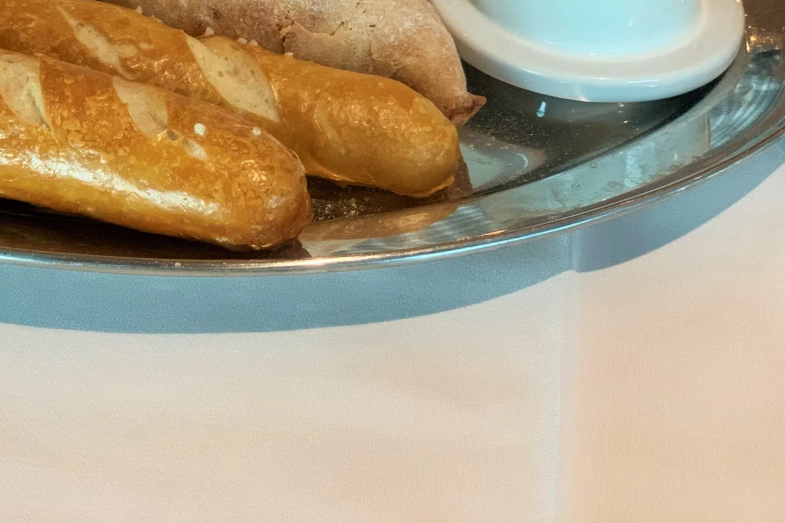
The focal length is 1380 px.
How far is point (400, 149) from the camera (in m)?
0.334
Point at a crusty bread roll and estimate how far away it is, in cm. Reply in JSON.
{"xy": [187, 65], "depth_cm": 34.7}
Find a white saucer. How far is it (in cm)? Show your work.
Position in the image: (578, 66)
Endpoints: (435, 8), (730, 63)
Apparent size = √((730 - 435)² + (63 - 8)²) = 300 px
Actual size ≈ 8.1 cm
Distance from the camera = focal length × actual size / apparent size = 1380 × 8.1 / 300 = 37.3 cm
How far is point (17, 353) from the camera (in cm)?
31.8
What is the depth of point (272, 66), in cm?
35.0
